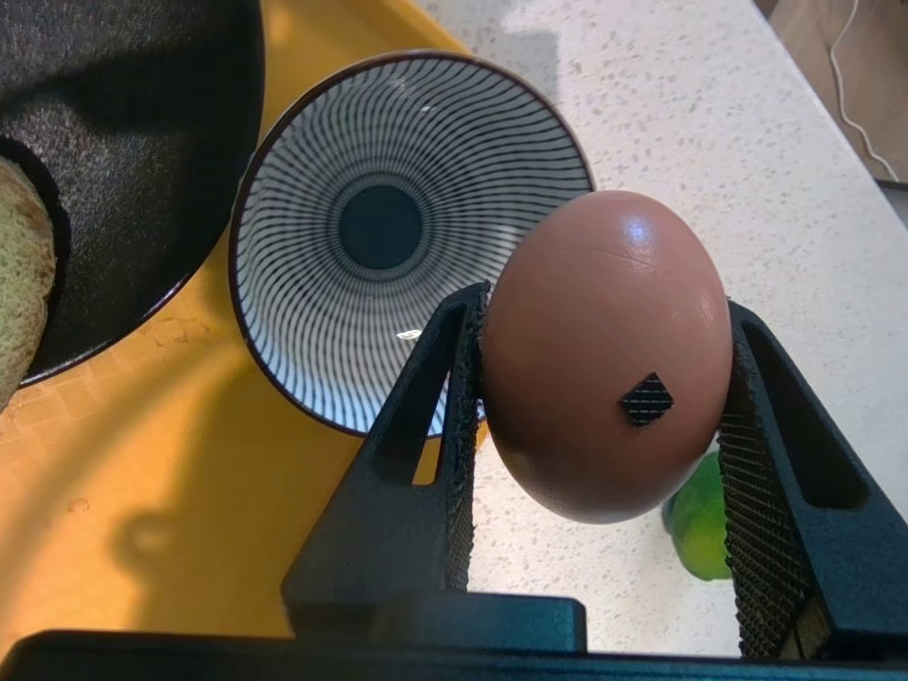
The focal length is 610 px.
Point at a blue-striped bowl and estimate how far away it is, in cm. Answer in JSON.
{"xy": [386, 217], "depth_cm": 21.3}
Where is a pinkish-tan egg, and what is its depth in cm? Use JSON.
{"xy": [606, 351], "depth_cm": 9.2}
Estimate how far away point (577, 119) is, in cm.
25.4
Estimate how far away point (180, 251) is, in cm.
17.7
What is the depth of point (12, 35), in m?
0.143
